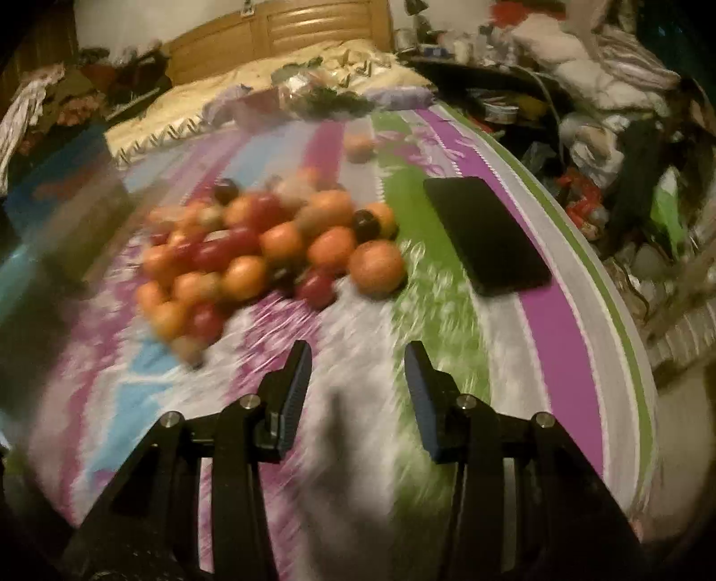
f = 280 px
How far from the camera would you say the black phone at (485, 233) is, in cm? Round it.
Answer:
It's roughly 22 centimetres from the lens.
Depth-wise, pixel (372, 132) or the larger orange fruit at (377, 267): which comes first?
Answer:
The larger orange fruit at (377, 267) is closest.
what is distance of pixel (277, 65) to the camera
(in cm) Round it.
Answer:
Depth: 91 centimetres.
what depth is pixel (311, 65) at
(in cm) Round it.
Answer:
Pixel (311, 65) sits about 62 centimetres away.
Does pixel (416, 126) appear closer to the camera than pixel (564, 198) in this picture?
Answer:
yep
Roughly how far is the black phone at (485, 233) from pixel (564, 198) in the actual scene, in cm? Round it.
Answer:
121 centimetres or so.
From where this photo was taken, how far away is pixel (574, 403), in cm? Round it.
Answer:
Roughly 12 centimetres.
